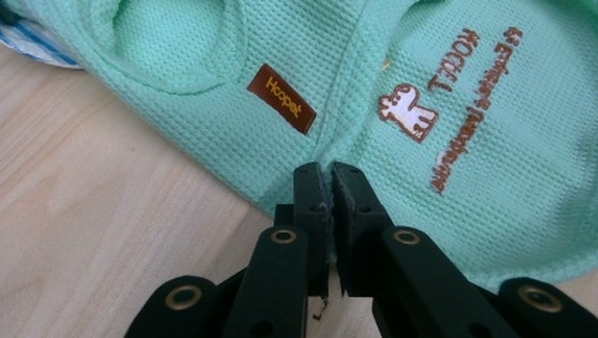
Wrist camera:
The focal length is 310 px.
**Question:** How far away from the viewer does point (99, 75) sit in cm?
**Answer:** 9.7

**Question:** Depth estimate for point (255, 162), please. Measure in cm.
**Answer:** 9.9

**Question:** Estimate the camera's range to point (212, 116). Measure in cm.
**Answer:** 10.2

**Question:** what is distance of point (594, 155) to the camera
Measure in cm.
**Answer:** 11.6

